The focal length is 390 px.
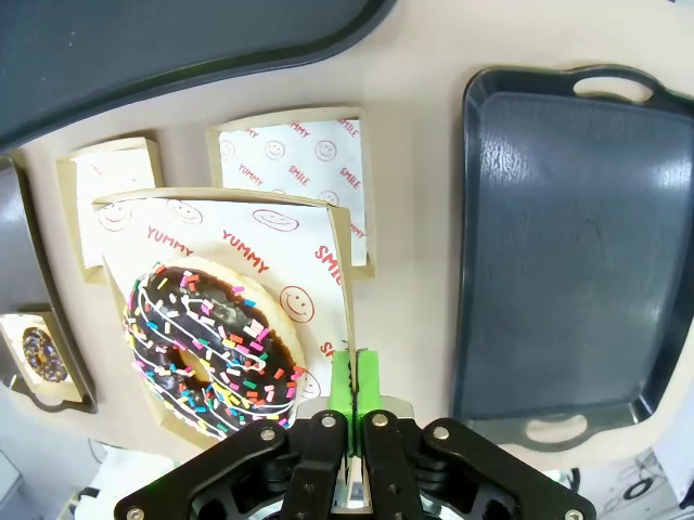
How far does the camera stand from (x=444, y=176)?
1.059 feet

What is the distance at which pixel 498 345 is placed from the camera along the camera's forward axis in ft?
1.24

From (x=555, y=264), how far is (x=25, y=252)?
25.00 inches

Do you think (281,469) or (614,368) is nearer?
(281,469)

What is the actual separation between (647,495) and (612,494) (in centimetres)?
41.4

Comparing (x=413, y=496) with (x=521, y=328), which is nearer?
(x=413, y=496)

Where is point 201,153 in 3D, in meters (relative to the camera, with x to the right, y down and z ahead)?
(-0.136, -0.108, 0.336)

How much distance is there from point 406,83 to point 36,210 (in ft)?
1.48

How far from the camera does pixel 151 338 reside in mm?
154

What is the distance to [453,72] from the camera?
0.942 feet

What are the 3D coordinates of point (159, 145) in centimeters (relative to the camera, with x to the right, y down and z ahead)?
(-18.1, -11.9, 33.6)

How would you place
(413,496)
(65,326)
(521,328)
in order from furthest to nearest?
(65,326) > (521,328) > (413,496)

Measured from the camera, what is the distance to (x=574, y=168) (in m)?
0.30

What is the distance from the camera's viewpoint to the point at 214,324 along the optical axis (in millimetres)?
142

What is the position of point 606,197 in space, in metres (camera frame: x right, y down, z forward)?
(0.239, -0.066, 0.305)

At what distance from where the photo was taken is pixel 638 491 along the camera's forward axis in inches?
67.76

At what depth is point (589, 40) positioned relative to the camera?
257 millimetres

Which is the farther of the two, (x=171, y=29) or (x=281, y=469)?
(x=171, y=29)

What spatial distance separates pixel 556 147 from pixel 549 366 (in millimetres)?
233

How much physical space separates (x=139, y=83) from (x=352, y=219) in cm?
24.6

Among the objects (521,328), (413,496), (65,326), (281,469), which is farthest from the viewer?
(65,326)

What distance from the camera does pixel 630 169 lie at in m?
0.29

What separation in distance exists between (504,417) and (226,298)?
0.40m
